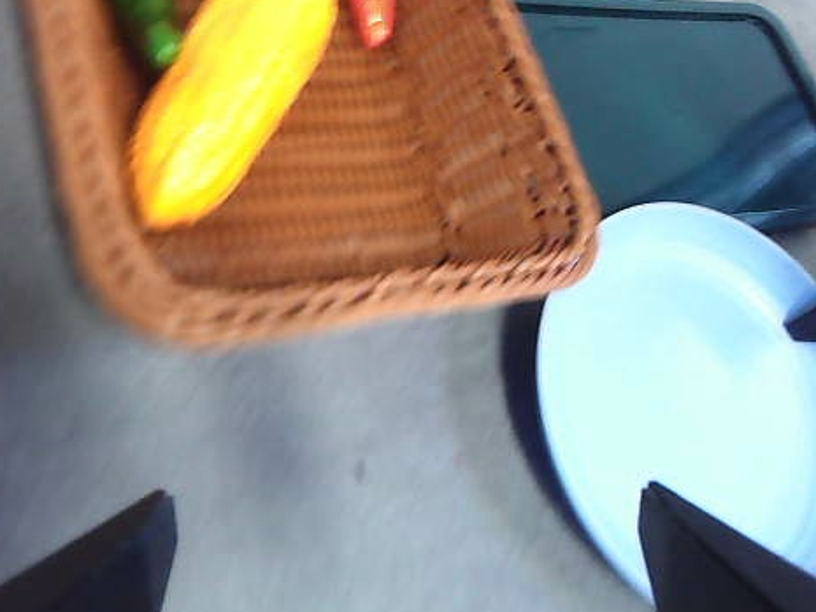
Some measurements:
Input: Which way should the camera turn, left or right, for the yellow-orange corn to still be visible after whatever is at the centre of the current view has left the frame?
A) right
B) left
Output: B
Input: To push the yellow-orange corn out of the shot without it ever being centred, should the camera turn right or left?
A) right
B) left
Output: A
